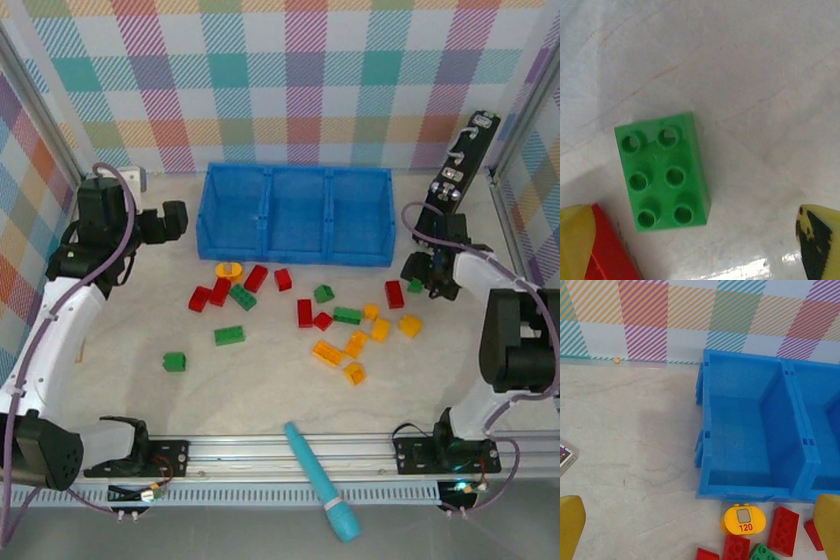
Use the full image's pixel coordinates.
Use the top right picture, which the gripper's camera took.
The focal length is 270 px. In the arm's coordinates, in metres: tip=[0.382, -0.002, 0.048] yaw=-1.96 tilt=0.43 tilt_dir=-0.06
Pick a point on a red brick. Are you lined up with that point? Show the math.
Red brick: at (613, 249)
Spot straight below the gripper: (701, 201)
Gap right in the picture ≈ -0.046 m
Gap up in the picture ≈ -0.031 m
Picture right, in the arm's axes = (cos(yaw), sin(yaw)) = (cos(-1.96), sin(-1.96)) = (-0.379, -0.925)
Picture up, in the arm's axes = (-sin(yaw), cos(yaw)) = (0.925, -0.379)
Move = gap right × picture right + gap up × picture up = -0.046 × (-0.379, -0.925) + (-0.031) × (0.925, -0.379) = (-0.011, 0.054) m
New position = tip + move = (0.382, -0.002) + (-0.011, 0.054) = (0.371, 0.052) m
Distance to move = √((-0.011)² + 0.054²) = 0.055 m
Lined up (within 0.02 m)? 0.055 ≥ 0.02, so no
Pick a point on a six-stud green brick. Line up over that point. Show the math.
Six-stud green brick: at (662, 172)
Spot straight below the gripper: (701, 201)
Gap right in the picture ≈ -0.016 m
Gap up in the picture ≈ 0.012 m
Picture right, in the arm's axes = (cos(yaw), sin(yaw)) = (cos(-1.96), sin(-1.96)) = (-0.379, -0.925)
Picture up, in the arm's axes = (-sin(yaw), cos(yaw)) = (0.925, -0.379)
Move = gap right × picture right + gap up × picture up = -0.016 × (-0.379, -0.925) + 0.012 × (0.925, -0.379) = (0.017, 0.010) m
New position = tip + move = (0.382, -0.002) + (0.017, 0.010) = (0.399, 0.008) m
Distance to move = √(0.017² + 0.010²) = 0.01972 m
Lined up before moving (within 0.02 m)? 0.01972 < 0.02, so yes
